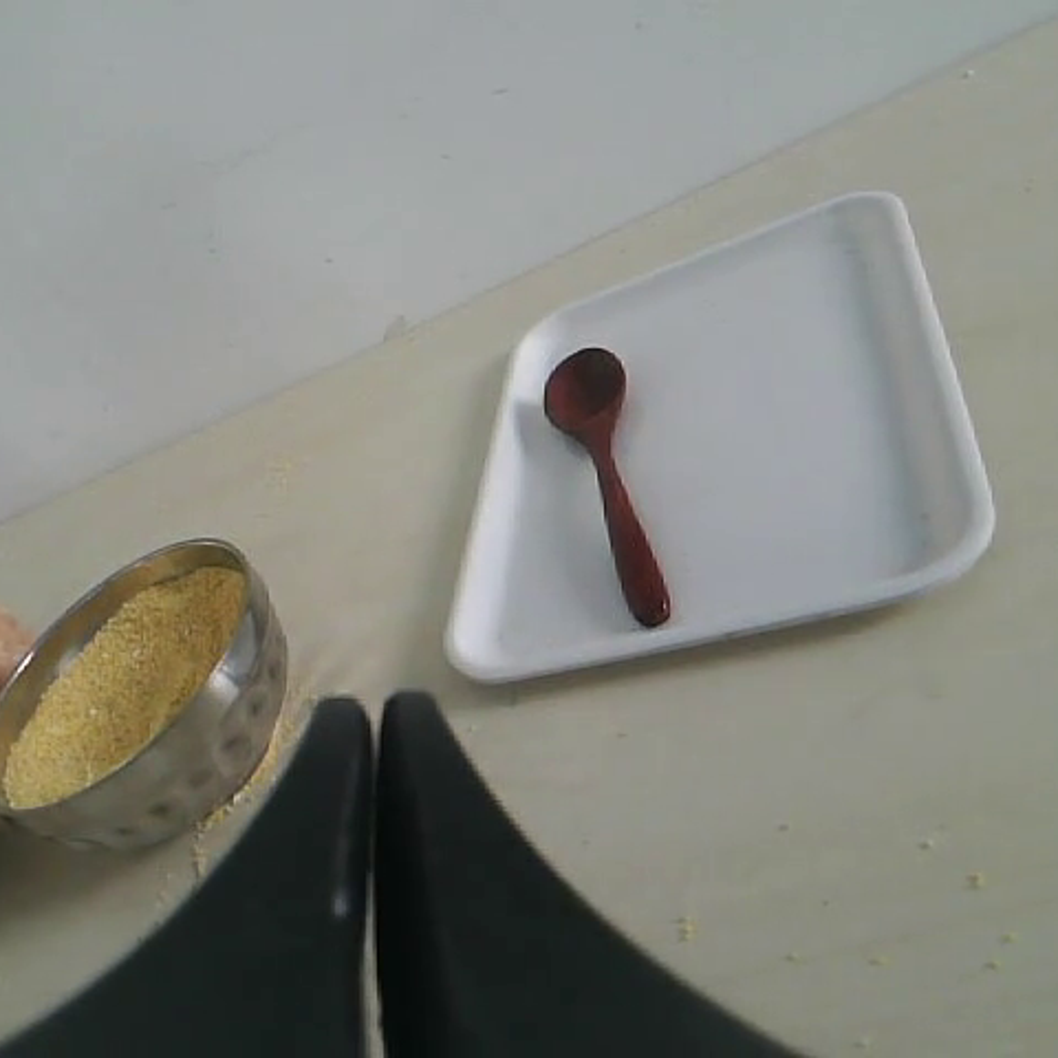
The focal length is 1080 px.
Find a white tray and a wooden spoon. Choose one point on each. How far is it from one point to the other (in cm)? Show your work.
White tray: pixel (803, 468), depth ≈ 40.7 cm
Wooden spoon: pixel (587, 386), depth ≈ 50.9 cm
Gap across the image ≈ 7.2 cm
Depth gap = 50.9 − 40.7 = 10.2 cm
Distance = √(gap across the image² + depth gap²) = √(7.2² + 10.2²) = 12.5 cm
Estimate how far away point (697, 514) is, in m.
0.42
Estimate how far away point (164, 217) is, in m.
0.68
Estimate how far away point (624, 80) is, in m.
0.60
